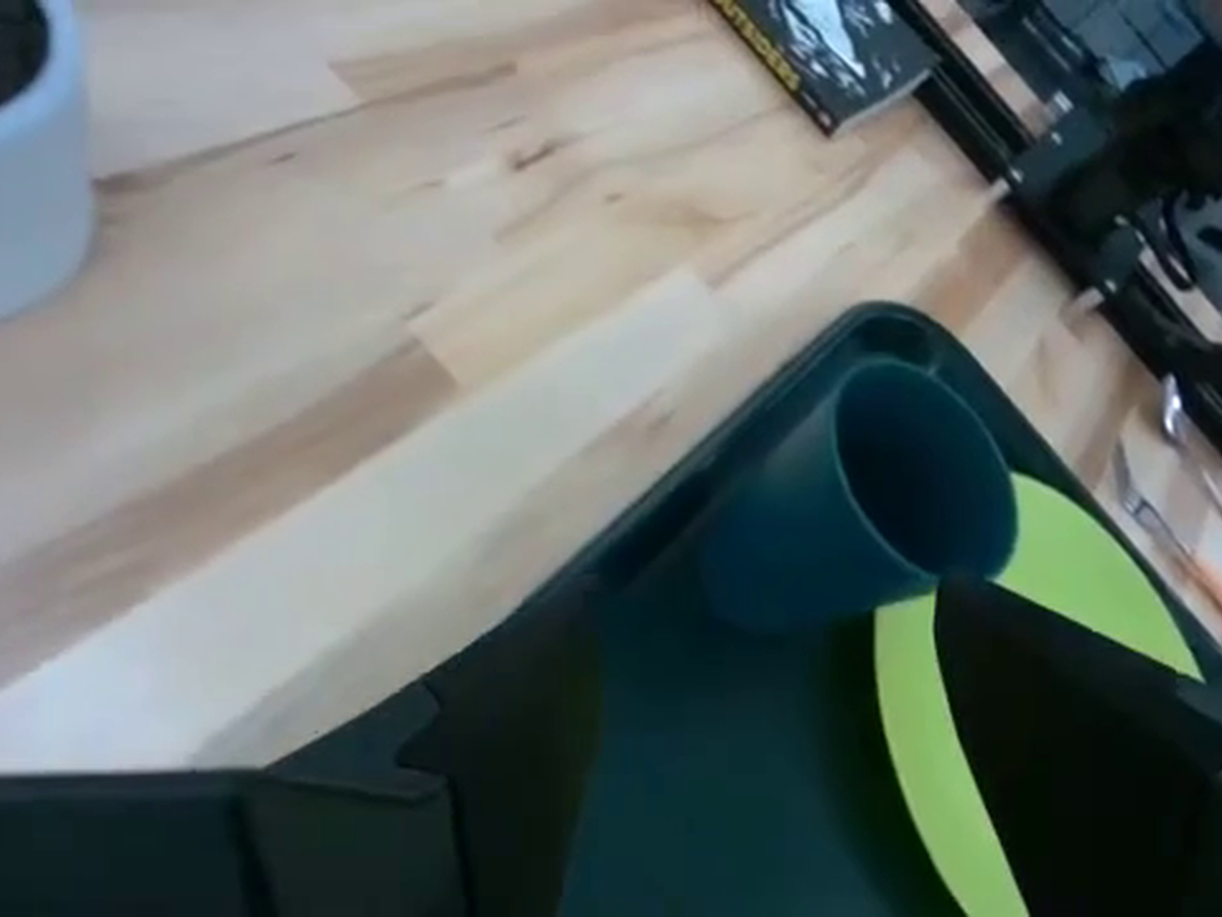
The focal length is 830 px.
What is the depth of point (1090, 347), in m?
0.605
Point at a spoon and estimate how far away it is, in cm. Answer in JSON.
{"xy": [1174, 421], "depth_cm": 62.1}
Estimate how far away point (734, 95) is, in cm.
50.0
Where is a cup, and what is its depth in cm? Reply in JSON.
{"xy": [800, 538], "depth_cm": 27.0}
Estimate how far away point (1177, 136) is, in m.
0.547
